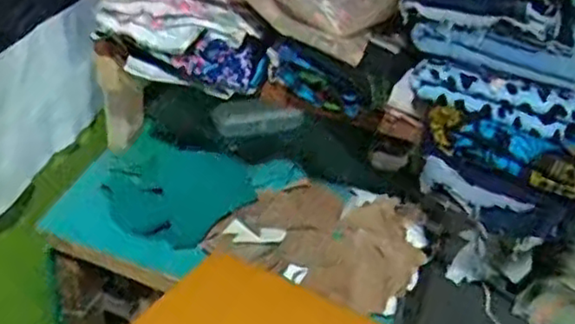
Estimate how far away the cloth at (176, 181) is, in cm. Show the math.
Edge pixels: (108, 154), (249, 201)
True size: about 22.4 cm
Size in the image = sqrt((249 - 108)^2 + (201 - 154)^2) = 149 px
Focal length: about 680 px
Distance from the camera = focal length * true size / size in the image = 680 * 22.4 / 149 = 102.2 cm
